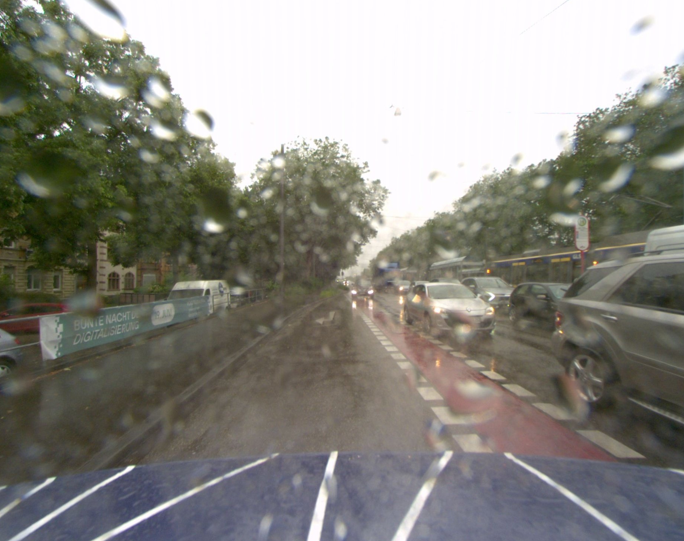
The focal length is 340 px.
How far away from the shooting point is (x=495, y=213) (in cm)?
5654

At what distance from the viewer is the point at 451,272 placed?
90.0 feet

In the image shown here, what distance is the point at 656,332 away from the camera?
3.12 metres

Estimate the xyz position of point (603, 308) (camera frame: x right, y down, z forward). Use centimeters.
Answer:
(288, 42, 379)

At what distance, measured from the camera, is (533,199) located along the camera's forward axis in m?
55.5

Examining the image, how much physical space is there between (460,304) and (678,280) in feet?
19.3

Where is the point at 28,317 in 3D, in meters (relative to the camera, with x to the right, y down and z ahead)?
(-14.42, 2.16, 15.19)

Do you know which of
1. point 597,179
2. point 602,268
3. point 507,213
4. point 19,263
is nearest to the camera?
point 602,268

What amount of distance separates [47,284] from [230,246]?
17320 millimetres

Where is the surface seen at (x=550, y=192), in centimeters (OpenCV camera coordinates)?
(2292, -856, 3826)

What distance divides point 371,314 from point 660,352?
13267 mm

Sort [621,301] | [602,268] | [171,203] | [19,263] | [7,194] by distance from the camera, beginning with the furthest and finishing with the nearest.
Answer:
[19,263]
[171,203]
[602,268]
[7,194]
[621,301]

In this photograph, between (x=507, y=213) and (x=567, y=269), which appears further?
(x=507, y=213)

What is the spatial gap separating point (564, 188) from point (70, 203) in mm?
42227

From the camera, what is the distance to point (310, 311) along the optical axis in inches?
703

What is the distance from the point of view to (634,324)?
338cm

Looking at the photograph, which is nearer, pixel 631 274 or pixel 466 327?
pixel 631 274

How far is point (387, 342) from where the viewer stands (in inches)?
360

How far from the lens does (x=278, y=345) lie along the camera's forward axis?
8872mm

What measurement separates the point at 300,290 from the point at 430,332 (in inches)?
995

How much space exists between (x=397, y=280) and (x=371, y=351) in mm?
29962

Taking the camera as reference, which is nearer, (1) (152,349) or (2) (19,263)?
(1) (152,349)

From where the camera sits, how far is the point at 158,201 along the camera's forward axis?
1872 cm
